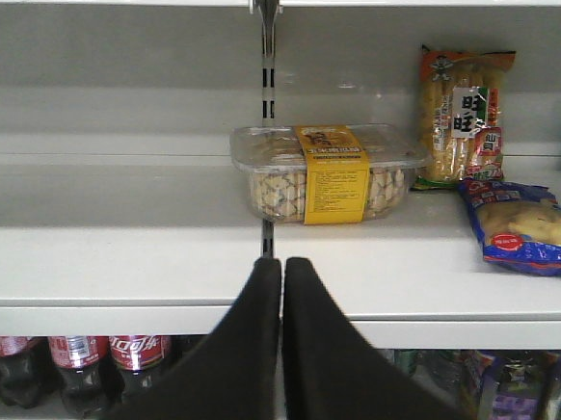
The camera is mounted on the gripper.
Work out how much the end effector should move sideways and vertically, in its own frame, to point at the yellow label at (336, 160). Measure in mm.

It's 67 mm to the right and 111 mm down in the gripper's frame.

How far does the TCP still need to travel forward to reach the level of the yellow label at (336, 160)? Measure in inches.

16.3 in along the approach axis.

